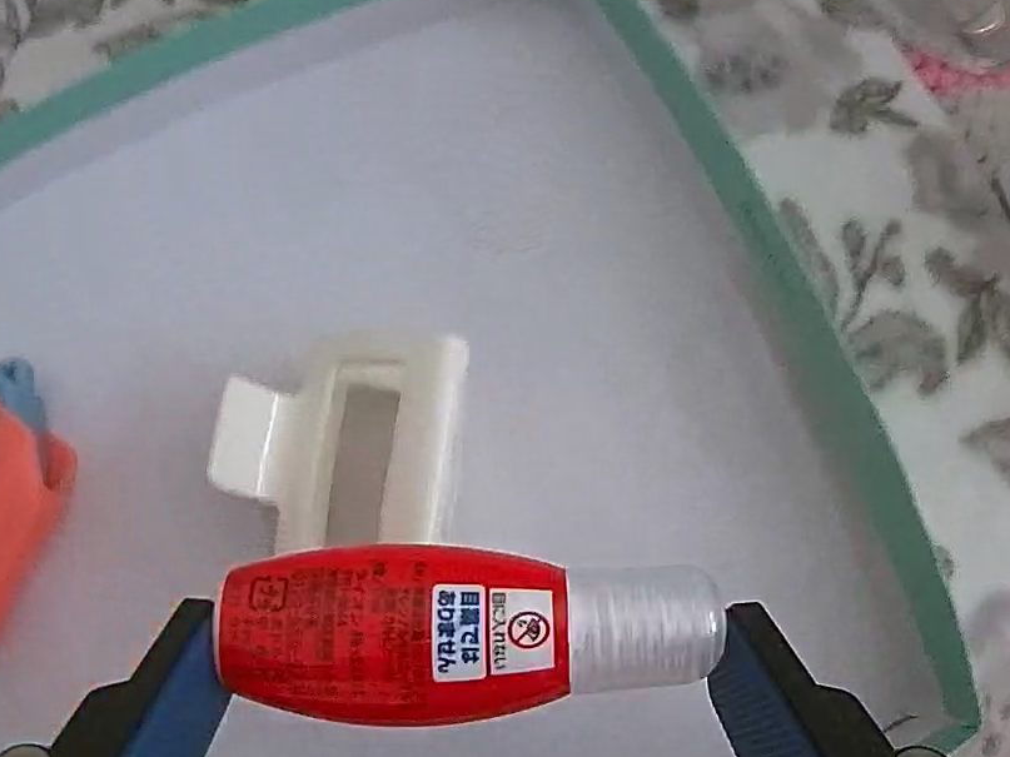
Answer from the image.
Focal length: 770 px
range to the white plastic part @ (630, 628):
11 centimetres
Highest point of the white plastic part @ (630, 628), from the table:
7 centimetres
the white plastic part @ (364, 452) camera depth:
15 centimetres
